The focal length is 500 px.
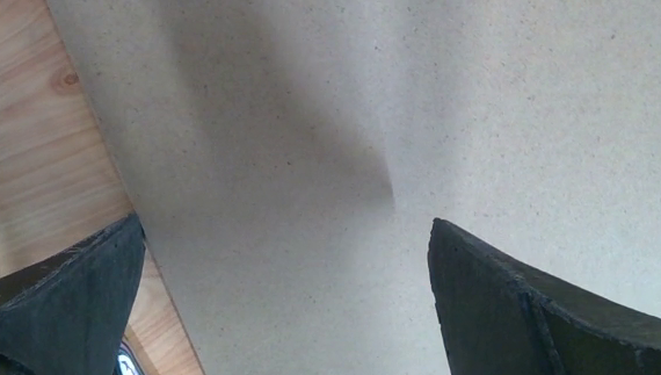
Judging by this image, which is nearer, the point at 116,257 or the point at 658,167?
the point at 116,257

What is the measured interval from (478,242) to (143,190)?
9.3 cm

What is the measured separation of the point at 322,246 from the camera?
0.553 ft

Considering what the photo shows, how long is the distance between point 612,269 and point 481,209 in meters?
0.075

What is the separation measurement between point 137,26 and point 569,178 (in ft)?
0.502

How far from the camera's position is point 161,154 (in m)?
0.139

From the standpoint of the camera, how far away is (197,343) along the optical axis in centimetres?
17.2

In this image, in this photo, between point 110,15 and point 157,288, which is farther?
point 157,288

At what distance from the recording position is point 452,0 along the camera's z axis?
0.474 ft

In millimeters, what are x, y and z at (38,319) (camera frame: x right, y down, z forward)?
(-50, 23, 82)

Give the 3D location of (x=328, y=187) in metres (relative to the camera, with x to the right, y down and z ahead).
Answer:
(-0.001, 0.000, 0.159)

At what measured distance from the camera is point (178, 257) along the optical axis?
6.12 inches

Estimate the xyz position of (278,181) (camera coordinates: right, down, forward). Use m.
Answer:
(-0.016, -0.002, 0.154)

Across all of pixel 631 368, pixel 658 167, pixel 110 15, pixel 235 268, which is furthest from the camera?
pixel 658 167

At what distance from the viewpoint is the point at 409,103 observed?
155 mm

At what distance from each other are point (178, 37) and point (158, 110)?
0.021 metres

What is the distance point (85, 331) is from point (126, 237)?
0.032m

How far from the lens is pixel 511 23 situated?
0.153 m

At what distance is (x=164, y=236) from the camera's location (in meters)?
0.151

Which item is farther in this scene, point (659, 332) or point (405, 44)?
point (405, 44)

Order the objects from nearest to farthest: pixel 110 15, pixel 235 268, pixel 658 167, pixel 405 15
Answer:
1. pixel 110 15
2. pixel 405 15
3. pixel 235 268
4. pixel 658 167

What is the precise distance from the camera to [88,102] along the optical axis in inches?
5.03

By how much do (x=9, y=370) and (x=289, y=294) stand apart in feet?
0.346
